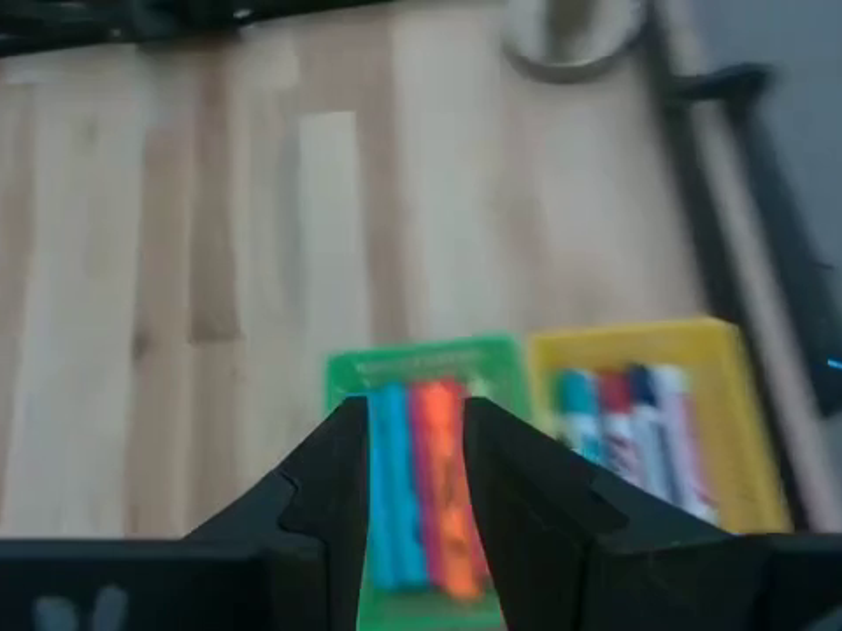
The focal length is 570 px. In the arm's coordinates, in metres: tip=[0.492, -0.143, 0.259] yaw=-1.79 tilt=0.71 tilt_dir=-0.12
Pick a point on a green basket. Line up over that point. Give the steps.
Green basket: at (483, 360)
Where the gripper would land: (417, 488)
Error right in the image: about 0.042 m
Error up in the image: about 0.074 m
Image right, in the arm's axes = (cos(yaw), sin(yaw)) = (cos(-1.79), sin(-1.79)) = (-0.217, -0.976)
Image up, in the arm's axes = (-sin(yaw), cos(yaw)) = (0.976, -0.217)
Move = error right * image right + error up * image up = 0.042 * (-0.217, -0.976) + 0.074 * (0.976, -0.217) = (0.063, -0.057) m
Target = tip + move = (0.492, -0.143) + (0.063, -0.057) = (0.555, -0.200) m
Distance to move = sqrt(0.063^2 + (-0.057)^2) = 0.085 m
Lined up to begin with (within 0.02 m)? 0.085 >= 0.02, so no
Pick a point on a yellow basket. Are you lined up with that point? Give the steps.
Yellow basket: at (697, 344)
Where the gripper would land: (417, 488)
Error right in the image: about 0.164 m
Error up in the image: about 0.078 m
Image right, in the arm's axes = (cos(yaw), sin(yaw)) = (cos(-1.79), sin(-1.79)) = (-0.217, -0.976)
Image up, in the arm's axes = (-sin(yaw), cos(yaw)) = (0.976, -0.217)
Move = error right * image right + error up * image up = 0.164 * (-0.217, -0.976) + 0.078 * (0.976, -0.217) = (0.041, -0.177) m
Target = tip + move = (0.492, -0.143) + (0.041, -0.177) = (0.533, -0.320) m
Distance to move = sqrt(0.041^2 + (-0.177)^2) = 0.182 m
Lined up (within 0.02 m)? 0.182 >= 0.02, so no
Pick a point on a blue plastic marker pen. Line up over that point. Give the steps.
Blue plastic marker pen: at (576, 382)
Where the gripper would land: (417, 488)
Error right in the image: about 0.097 m
Error up in the image: about 0.060 m
Image right, in the arm's axes = (cos(yaw), sin(yaw)) = (cos(-1.79), sin(-1.79)) = (-0.217, -0.976)
Image up, in the arm's axes = (-sin(yaw), cos(yaw)) = (0.976, -0.217)
Move = error right * image right + error up * image up = 0.097 * (-0.217, -0.976) + 0.060 * (0.976, -0.217) = (0.038, -0.108) m
Target = tip + move = (0.492, -0.143) + (0.038, -0.108) = (0.530, -0.251) m
Distance to move = sqrt(0.038^2 + (-0.108)^2) = 0.114 m
Lined up to begin with (within 0.02 m)? 0.114 >= 0.02, so no
